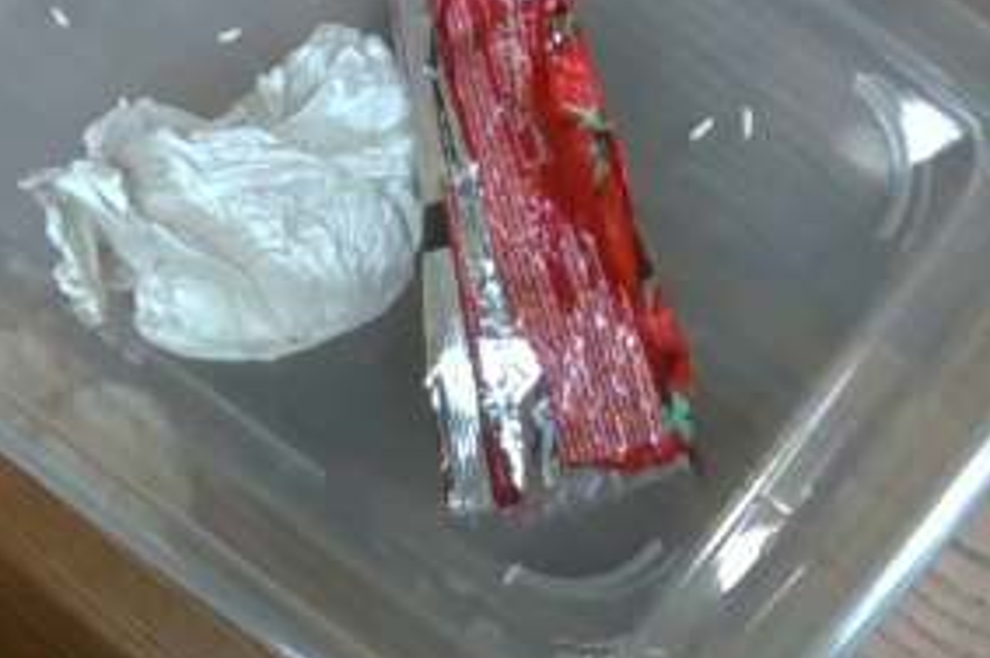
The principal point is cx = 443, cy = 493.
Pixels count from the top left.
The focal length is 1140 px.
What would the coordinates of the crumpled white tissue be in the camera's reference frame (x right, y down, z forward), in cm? (-4.6, -6.5, 24.7)
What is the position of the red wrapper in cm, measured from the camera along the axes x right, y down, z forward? (2.1, -6.3, 23.8)
